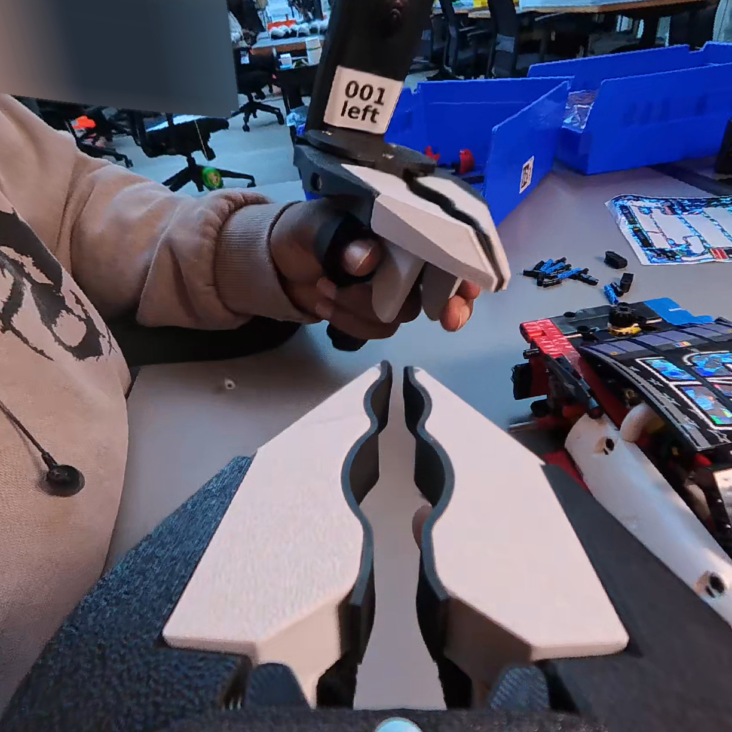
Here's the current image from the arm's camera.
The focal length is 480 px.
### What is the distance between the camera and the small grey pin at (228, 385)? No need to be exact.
13 inches

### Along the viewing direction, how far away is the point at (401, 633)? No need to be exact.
7 inches

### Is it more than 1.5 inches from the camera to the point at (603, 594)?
Yes

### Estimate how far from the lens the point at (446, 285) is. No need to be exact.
9 inches

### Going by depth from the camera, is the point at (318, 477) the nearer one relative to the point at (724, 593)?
Yes

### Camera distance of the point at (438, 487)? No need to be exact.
4 inches

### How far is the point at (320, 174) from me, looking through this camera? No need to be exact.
9 inches

